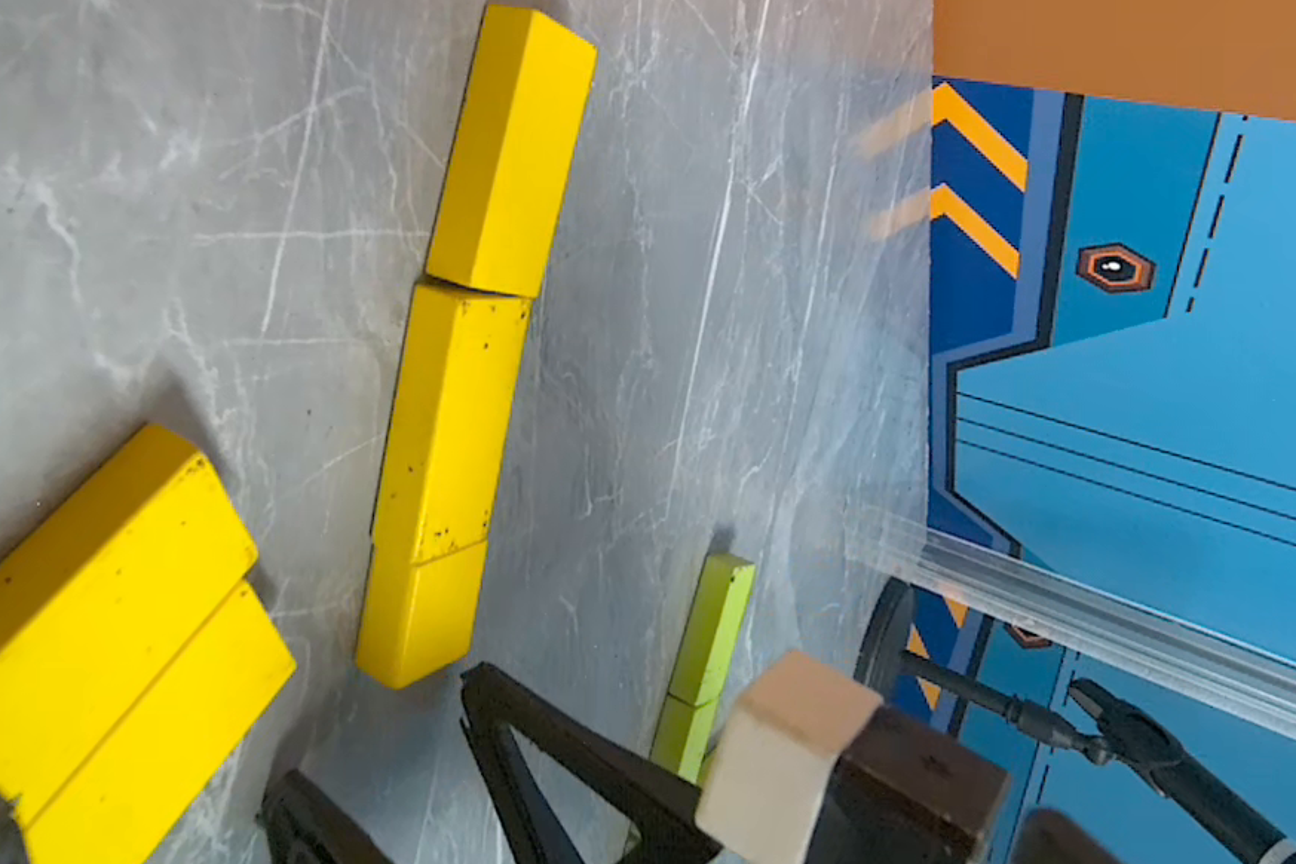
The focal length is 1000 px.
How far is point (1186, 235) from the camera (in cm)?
58.9
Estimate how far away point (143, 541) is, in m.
0.17
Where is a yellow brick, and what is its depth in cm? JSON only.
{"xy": [524, 100], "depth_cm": 22.6}
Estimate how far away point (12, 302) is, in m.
0.15
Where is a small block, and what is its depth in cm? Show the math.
Position in the image: (426, 594)
Edge pixels: (407, 685), (427, 562)
Span in the image = √((427 − 407)² + (685 − 562)²) = 125 px
Actual span ≈ 3.0 cm
Depth = focal length × actual span ÷ span in the image = 1000 × 3.0 ÷ 125 = 24.0 cm
